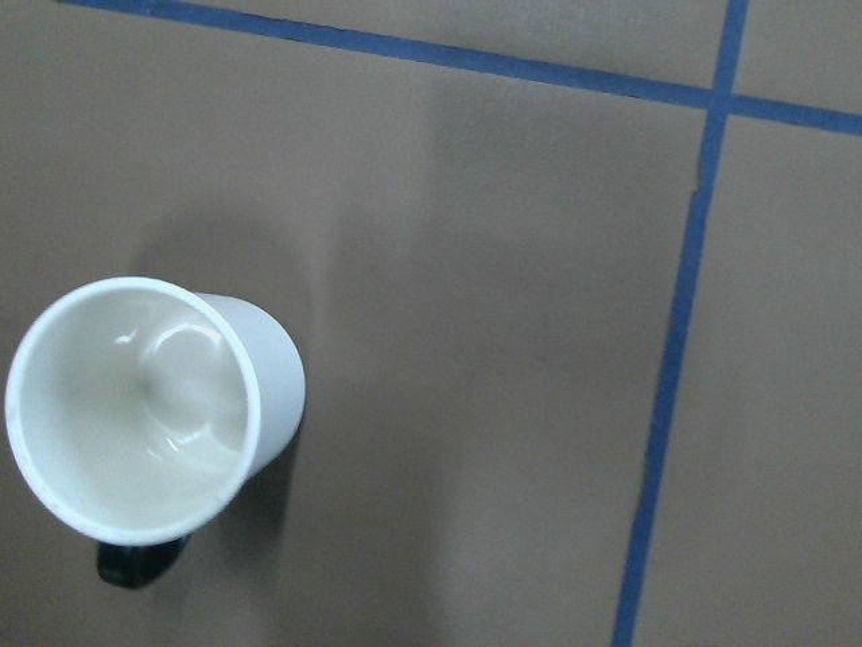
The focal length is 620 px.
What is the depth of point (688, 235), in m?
0.301
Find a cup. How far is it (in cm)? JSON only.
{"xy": [154, 391], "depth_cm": 30.7}
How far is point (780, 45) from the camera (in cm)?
29.9
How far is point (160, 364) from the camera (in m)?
0.306
